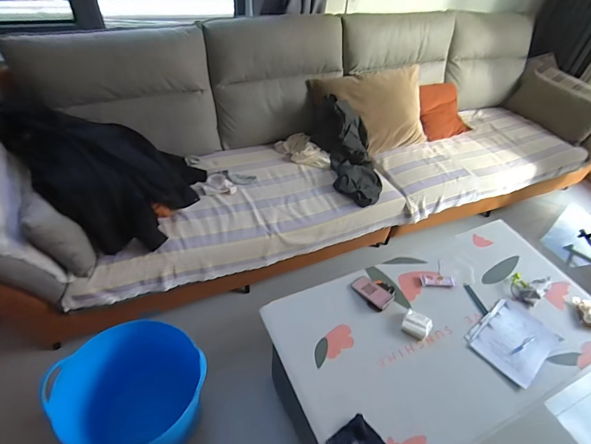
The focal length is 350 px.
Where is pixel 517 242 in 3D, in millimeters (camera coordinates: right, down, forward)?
(1013, 96, 1573)

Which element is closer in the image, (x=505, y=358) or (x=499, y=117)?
(x=505, y=358)

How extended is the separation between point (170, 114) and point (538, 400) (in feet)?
6.205

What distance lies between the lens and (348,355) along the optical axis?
120.7 cm

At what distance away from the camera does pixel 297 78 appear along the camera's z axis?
1.852 metres

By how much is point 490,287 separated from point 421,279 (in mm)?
301

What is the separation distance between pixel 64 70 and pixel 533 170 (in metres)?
2.440

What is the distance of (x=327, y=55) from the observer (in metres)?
1.943

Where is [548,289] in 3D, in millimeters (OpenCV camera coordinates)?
(1055, 284, 1430)

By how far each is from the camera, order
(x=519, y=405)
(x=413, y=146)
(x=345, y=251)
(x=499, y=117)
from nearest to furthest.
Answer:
(x=519, y=405), (x=345, y=251), (x=413, y=146), (x=499, y=117)

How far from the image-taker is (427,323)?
4.112 feet

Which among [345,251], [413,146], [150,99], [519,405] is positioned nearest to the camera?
[519,405]

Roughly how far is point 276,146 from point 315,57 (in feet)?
1.704

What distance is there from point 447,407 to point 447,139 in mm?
1525

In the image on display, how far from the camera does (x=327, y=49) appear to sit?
1.925 meters

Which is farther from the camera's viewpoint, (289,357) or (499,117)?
(499,117)

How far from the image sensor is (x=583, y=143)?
2174 millimetres

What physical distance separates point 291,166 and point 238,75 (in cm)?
50.3

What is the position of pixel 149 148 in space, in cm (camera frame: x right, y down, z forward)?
(-65.0, -32.3, 159.6)

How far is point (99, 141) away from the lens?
57.40 inches

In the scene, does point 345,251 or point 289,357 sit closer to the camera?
point 289,357

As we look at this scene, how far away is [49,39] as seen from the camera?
1.416 m

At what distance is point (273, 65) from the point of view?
176.5cm
